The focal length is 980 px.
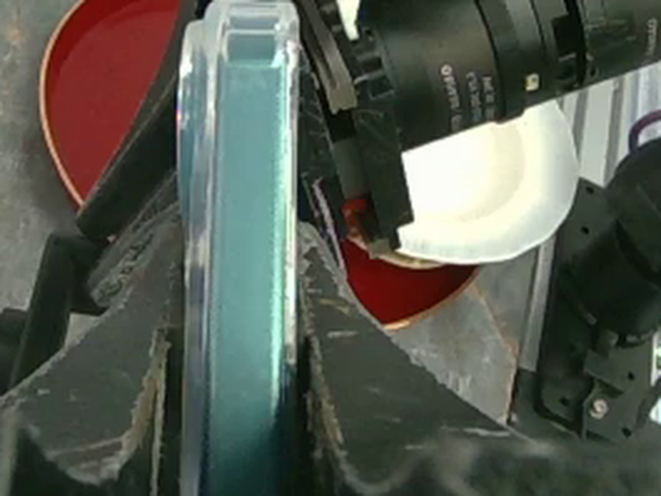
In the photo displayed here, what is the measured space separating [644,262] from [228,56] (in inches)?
20.35

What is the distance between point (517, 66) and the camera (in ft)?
0.853

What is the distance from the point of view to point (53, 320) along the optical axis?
293mm

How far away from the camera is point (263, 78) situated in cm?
10.3

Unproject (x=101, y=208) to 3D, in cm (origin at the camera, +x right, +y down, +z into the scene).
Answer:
(-7.4, -1.3, 31.0)

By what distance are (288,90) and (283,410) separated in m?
0.033

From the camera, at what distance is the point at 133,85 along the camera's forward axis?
61.0cm

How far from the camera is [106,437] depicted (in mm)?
76

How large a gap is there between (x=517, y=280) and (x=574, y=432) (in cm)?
10.2

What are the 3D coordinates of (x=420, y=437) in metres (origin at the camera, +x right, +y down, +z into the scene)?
(0.007, 0.014, 0.076)

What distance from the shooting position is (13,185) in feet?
1.765

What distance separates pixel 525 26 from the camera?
0.257 meters

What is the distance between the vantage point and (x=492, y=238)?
0.569 metres

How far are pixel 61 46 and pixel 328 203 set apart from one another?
0.369 m

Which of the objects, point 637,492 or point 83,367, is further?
point 83,367

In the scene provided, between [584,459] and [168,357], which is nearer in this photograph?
[584,459]

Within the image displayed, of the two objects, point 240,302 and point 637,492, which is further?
point 240,302
